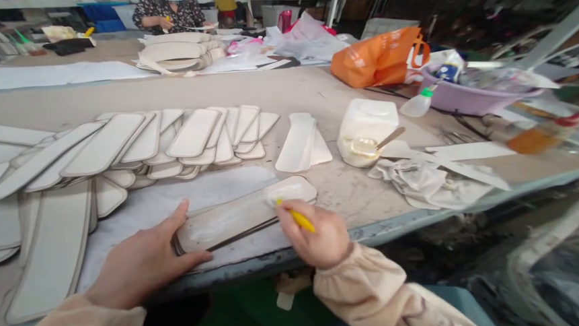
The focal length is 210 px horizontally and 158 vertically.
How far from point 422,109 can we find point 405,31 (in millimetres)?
396

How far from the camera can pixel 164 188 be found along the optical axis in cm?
39.8

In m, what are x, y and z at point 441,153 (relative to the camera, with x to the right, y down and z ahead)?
(0.352, -0.032, 0.536)

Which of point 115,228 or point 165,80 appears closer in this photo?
point 115,228

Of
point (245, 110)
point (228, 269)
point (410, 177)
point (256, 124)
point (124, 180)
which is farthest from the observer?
point (245, 110)

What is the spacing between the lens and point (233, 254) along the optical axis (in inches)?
12.83

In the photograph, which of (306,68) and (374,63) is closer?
(374,63)

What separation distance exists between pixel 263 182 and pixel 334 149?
218 mm

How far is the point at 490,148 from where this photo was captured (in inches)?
23.14

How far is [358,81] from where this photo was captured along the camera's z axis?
2.555ft

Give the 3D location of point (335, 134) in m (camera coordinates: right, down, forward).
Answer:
(0.120, -0.103, 0.576)

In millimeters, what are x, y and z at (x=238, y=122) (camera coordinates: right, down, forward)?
(-140, -145, 542)

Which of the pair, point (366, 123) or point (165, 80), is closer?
point (366, 123)

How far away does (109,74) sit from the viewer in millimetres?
751

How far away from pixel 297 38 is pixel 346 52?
0.498 metres

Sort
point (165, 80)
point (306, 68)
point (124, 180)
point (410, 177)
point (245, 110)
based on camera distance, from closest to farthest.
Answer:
point (124, 180)
point (410, 177)
point (245, 110)
point (165, 80)
point (306, 68)

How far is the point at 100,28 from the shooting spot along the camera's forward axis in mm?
2787

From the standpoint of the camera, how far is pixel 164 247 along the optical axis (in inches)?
10.52

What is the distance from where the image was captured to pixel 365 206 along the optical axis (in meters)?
0.420

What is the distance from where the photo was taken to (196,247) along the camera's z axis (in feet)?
1.031

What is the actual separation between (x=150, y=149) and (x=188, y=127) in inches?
4.57

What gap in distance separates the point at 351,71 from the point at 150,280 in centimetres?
90.4

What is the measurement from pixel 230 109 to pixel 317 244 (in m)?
0.521
